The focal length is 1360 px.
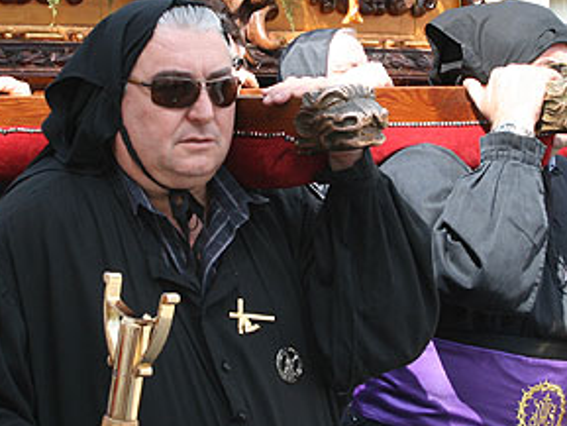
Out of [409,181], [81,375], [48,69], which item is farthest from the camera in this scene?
[48,69]

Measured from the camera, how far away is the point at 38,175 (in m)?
2.50

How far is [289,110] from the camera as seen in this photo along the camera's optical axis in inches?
100

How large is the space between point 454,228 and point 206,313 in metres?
0.77

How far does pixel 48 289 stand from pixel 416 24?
2.59 m

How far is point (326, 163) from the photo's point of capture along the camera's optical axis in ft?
8.45

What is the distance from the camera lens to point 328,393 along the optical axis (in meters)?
2.62

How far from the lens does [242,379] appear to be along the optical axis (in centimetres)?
245

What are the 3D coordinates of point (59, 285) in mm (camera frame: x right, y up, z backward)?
(-391, -127, -2377)

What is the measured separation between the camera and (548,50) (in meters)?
3.47

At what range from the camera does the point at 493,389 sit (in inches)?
124

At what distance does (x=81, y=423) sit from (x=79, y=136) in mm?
520

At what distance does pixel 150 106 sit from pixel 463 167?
1.02 metres

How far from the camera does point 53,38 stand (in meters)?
3.84

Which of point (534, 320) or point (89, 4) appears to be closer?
point (534, 320)

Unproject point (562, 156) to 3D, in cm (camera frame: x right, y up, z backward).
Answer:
(77, 16, -376)

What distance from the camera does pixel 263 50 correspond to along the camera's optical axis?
14.1ft

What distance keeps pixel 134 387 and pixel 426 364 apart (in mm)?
1213

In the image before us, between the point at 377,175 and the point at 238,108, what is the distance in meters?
0.31

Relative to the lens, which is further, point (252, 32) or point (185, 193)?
point (252, 32)

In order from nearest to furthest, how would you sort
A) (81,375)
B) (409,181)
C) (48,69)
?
(81,375), (409,181), (48,69)

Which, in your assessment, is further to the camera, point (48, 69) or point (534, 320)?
point (48, 69)

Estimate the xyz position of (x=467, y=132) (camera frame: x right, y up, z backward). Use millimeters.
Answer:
(448, 195, -3287)
